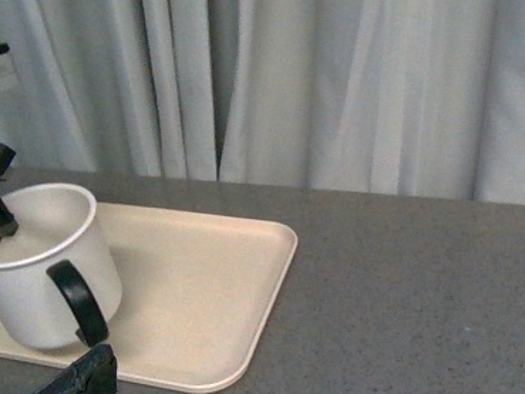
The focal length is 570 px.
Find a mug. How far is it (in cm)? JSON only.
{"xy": [50, 279], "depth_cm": 38.2}
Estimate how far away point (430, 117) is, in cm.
60.9
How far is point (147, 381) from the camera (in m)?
0.414
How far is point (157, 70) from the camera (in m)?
0.616
